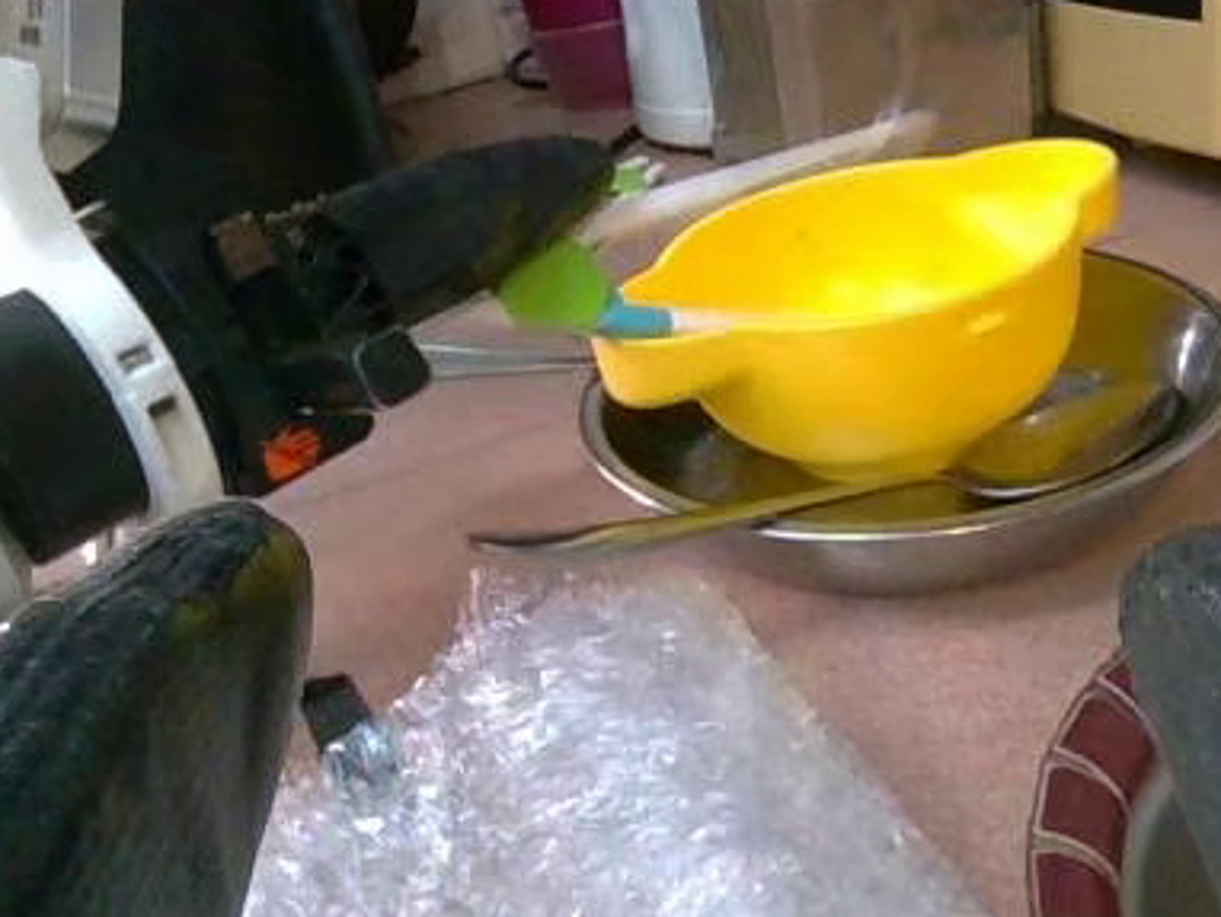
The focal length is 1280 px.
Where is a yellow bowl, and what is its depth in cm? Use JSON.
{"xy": [906, 324], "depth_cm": 26.7}
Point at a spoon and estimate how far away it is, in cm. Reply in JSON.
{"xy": [1069, 439], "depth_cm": 29.6}
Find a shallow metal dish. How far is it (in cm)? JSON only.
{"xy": [1145, 324], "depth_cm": 31.3}
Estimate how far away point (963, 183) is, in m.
0.335
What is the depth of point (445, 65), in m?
0.791
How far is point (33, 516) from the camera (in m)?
0.206
